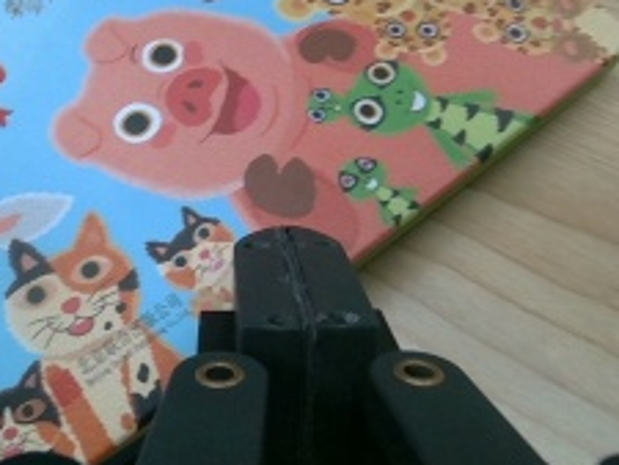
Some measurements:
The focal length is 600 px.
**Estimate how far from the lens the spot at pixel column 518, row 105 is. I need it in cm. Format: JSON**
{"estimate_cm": 12.7}

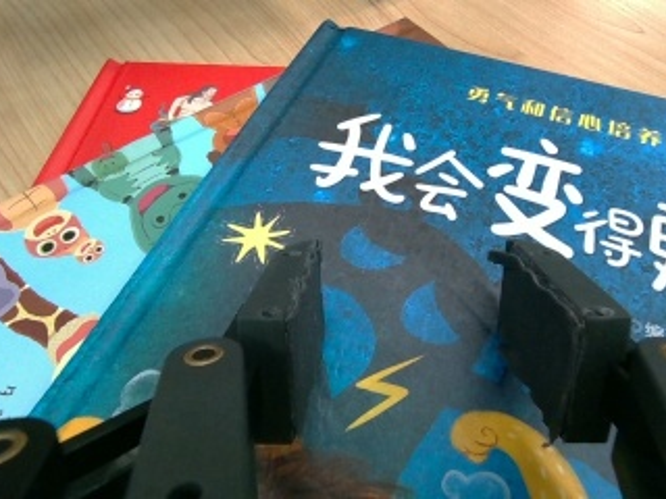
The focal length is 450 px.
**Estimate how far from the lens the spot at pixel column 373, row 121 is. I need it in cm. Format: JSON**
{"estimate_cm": 14.6}

